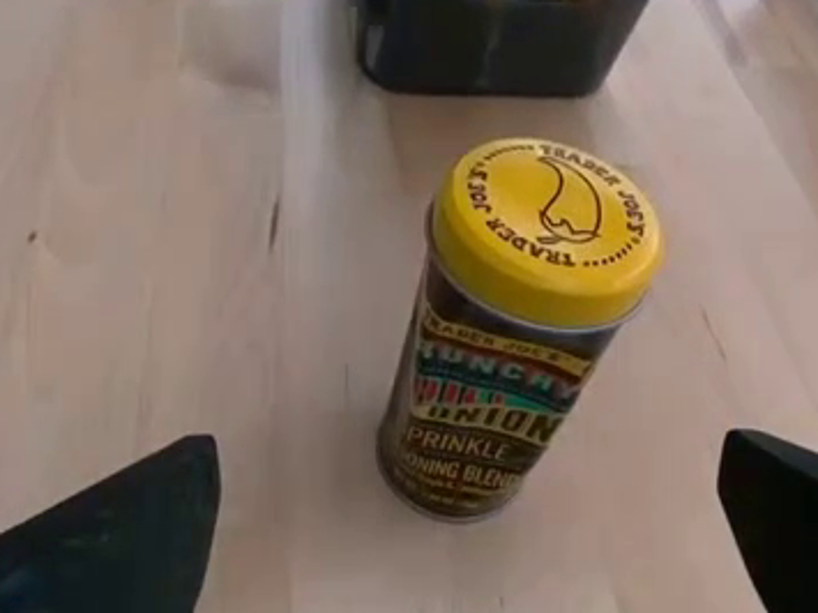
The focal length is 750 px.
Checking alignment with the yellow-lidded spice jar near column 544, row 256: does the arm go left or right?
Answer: right
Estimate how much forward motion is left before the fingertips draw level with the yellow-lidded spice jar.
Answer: ~44mm
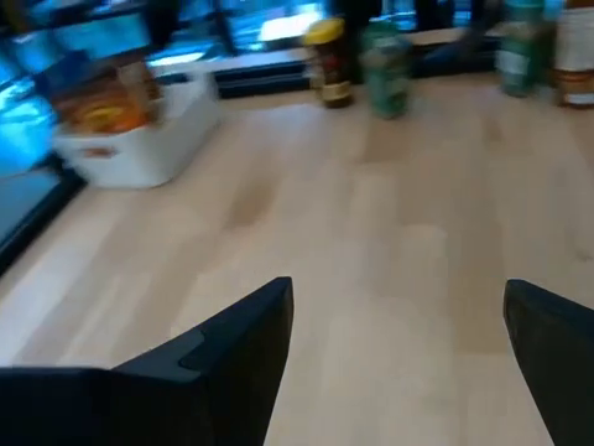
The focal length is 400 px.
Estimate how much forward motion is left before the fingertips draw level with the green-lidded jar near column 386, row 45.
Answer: ~406mm
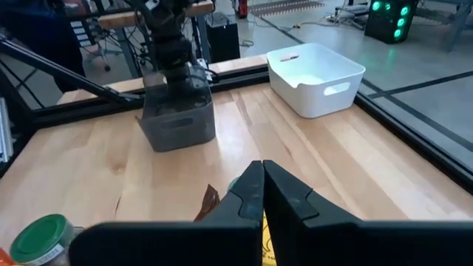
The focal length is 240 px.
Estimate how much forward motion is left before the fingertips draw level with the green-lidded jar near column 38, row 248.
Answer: ~61mm
